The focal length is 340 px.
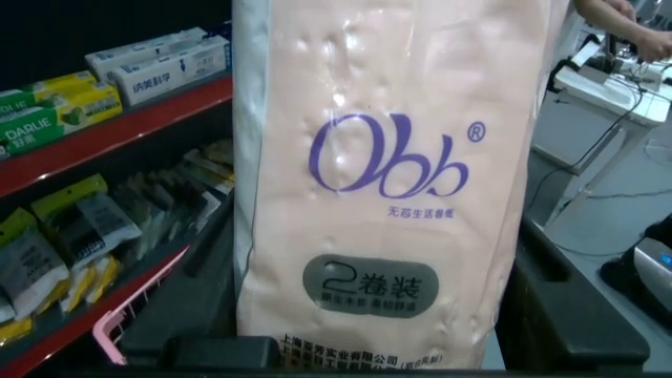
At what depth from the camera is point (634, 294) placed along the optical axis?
148.2 centimetres

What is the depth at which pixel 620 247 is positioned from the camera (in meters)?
1.737

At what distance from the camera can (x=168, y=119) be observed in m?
0.643

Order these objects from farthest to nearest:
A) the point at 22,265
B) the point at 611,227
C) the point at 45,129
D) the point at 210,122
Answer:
1. the point at 611,227
2. the point at 210,122
3. the point at 22,265
4. the point at 45,129

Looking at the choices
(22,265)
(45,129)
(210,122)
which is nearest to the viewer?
(45,129)

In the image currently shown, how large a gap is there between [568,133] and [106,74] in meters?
2.630

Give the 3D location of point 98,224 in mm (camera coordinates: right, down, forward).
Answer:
(-545, 79, 790)

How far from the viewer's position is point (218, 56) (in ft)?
2.326

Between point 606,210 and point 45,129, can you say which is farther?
point 606,210

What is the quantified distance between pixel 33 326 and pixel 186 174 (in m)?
0.486

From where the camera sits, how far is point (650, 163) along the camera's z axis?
2.227 metres

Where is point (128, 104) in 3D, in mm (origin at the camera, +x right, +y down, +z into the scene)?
(-366, -152, 608)

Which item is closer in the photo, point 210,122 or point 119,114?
point 119,114

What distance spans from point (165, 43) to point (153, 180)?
1.379 ft

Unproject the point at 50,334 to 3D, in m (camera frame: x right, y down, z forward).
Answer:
(-0.618, 0.315, 0.748)

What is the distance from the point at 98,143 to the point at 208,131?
0.547 meters

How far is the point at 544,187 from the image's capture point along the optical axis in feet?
6.497

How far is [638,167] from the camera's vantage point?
2.180 meters

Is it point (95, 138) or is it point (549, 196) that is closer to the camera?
point (95, 138)

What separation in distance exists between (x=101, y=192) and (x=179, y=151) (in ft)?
0.869

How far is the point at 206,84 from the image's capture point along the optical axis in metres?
0.694

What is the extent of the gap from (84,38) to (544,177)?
2207mm

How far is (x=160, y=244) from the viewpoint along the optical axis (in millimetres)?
882
